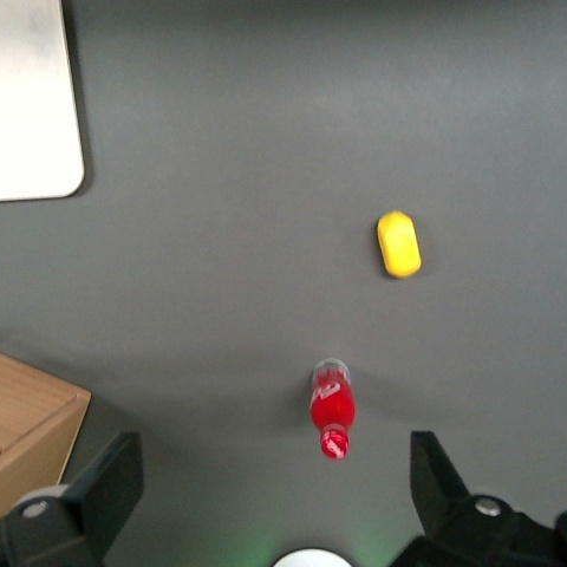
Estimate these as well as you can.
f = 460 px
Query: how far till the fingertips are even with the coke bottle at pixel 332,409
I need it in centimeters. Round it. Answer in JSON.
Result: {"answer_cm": 33}
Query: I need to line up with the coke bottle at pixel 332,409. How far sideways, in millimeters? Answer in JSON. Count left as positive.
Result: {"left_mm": -43}
